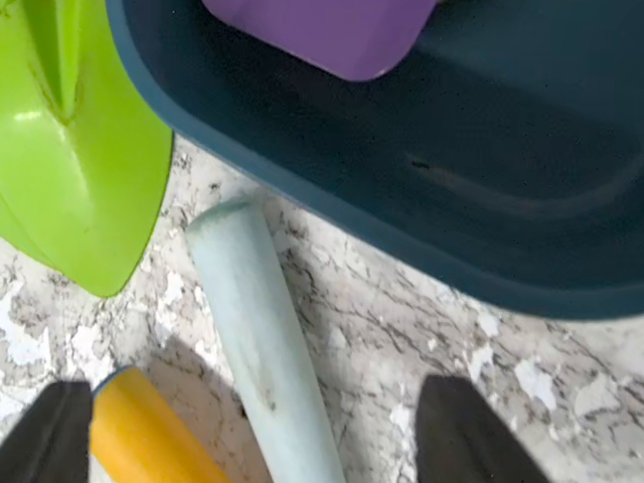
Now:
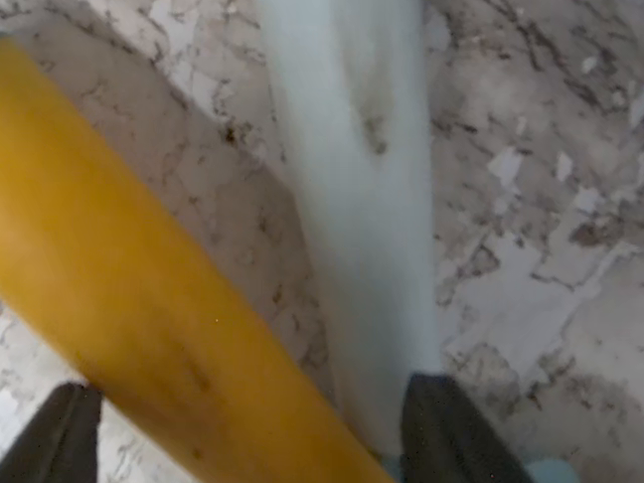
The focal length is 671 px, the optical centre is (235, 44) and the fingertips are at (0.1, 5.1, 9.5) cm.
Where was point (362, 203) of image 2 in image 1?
[272, 440]
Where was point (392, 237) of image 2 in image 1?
[291, 459]
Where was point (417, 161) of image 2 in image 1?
[300, 413]
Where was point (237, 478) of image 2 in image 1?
out of view
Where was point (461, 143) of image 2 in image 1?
[368, 404]
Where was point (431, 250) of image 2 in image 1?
[325, 469]
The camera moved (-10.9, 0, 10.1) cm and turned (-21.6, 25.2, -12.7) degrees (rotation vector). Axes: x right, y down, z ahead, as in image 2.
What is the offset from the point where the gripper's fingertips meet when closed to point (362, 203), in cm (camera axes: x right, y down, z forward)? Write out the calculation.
Same point in image 1: (272, 440)
Lens distortion: small
Corrected for the turn = (272, 440) rotated by (21.6, -25.2, 12.7) degrees = (-82, 135)
Parallax in x = -82 - 362 = -444 px
Pixels from centre = -82 - 235 = -317 px
Depth = (focal length * move right - pixels from centre * move ahead) / parallax = (671 * (-10.9) - (-317) * 10.1) / (-444) = (-7313.9 - (-3201.7)) / (-444) = -4112.2 / (-444) = 9.3 cm
Right of the camera ≈ 1.8 cm
Down from the camera ≈ 2.0 cm
Offset = (right, down, depth) - fingertips = (1.8, 2.0, 9.3) - (0.1, 5.1, 9.5) = (1.7, -3.1, -0.2) cm
Between the fingers? no
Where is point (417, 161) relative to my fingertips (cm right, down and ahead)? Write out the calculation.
Same point in image 1: (300, 413)
Lens distortion: small
Corrected for the turn = (300, 413) rotated by (21.6, -25.2, 12.7) degrees = (-49, 115)
Parallax in x = -49 - 417 = -466 px
Pixels from centre = -49 - 235 = -284 px
Depth = (focal length * move right - pixels from centre * move ahead) / parallax = (671 * (-10.9) - (-284) * 10.1) / (-466) = (-7313.9 - (-2868.4)) / (-466) = -4445.5 / (-466) = 9.5 cm
Right of the camera ≈ 2.6 cm
Down from the camera ≈ 1.5 cm
Offset = (right, down, depth) - fingertips = (2.6, 1.5, 9.5) - (0.1, 5.1, 9.5) = (2.5, -3.6, 0.0) cm
Between the fingers? no
